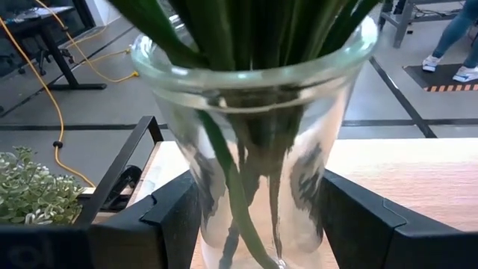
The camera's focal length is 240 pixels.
The off-center distance of the blue-flower vase at x=254, y=134 from the gripper centerline is 0.7cm to the left.
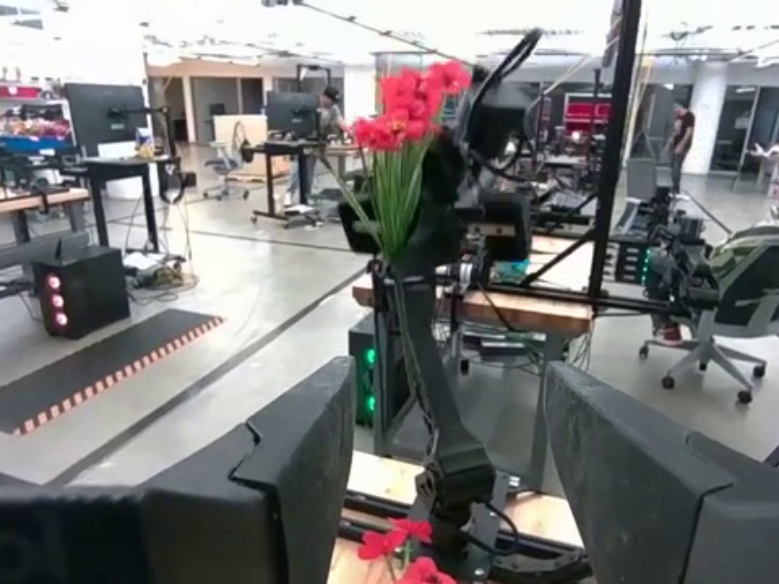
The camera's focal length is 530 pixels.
The off-center distance of the red blooms at x=408, y=98 from the gripper centerline is 1.3cm to the left.
